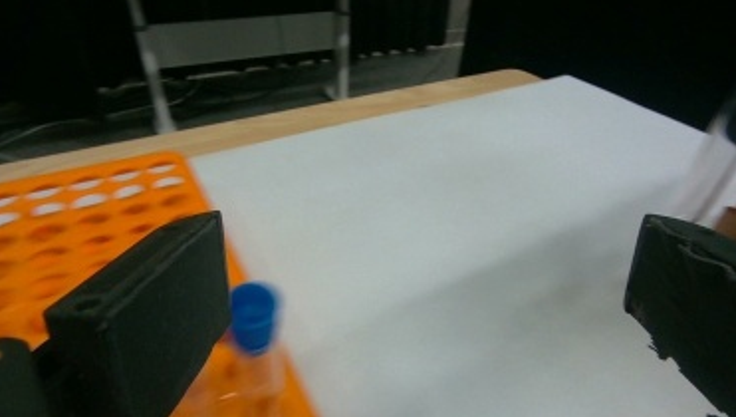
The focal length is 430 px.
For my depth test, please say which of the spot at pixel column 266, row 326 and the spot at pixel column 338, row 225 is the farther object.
the spot at pixel column 338, row 225

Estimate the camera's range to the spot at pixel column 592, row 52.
1.080 m

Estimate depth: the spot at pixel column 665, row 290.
0.076 m

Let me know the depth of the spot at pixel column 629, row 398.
0.231 m

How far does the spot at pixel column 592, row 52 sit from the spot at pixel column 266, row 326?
1.212 m

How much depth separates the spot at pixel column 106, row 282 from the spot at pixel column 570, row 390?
0.171 m

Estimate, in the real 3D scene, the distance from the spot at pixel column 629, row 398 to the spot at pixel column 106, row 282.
0.266 m

